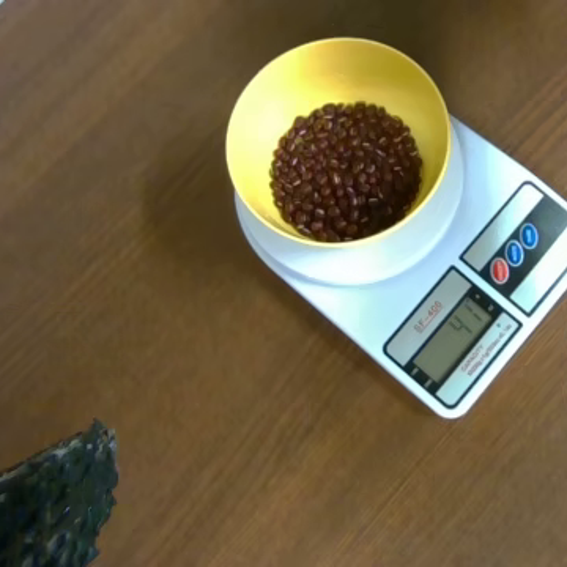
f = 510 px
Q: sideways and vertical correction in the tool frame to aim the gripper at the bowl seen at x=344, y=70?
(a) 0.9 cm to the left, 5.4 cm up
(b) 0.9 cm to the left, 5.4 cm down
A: (a) 0.9 cm to the left, 5.4 cm up
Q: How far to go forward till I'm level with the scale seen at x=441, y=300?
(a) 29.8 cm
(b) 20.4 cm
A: (b) 20.4 cm
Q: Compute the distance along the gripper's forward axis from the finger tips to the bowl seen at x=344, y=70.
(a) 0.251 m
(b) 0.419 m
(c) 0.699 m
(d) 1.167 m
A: (a) 0.251 m
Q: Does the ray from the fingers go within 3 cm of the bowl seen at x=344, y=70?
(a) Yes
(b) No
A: (b) No
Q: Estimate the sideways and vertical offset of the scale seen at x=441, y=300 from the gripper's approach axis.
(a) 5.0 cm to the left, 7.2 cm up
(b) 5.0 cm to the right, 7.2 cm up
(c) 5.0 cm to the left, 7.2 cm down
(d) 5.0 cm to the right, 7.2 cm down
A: (d) 5.0 cm to the right, 7.2 cm down
